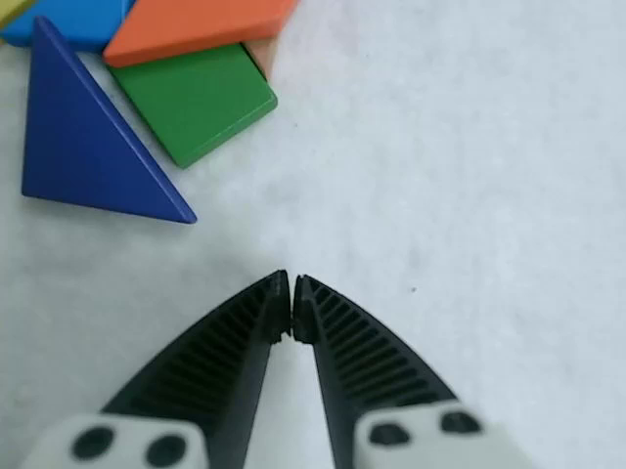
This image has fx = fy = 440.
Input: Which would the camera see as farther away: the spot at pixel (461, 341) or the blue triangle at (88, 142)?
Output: the spot at pixel (461, 341)
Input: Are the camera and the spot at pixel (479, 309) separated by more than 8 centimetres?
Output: yes
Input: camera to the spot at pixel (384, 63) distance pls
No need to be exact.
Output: 16 centimetres
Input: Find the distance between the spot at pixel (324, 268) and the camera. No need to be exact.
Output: 16 centimetres
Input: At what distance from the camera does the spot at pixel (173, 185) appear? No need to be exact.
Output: 15 centimetres
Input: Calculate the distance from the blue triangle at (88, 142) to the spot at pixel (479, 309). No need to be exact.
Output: 14 centimetres
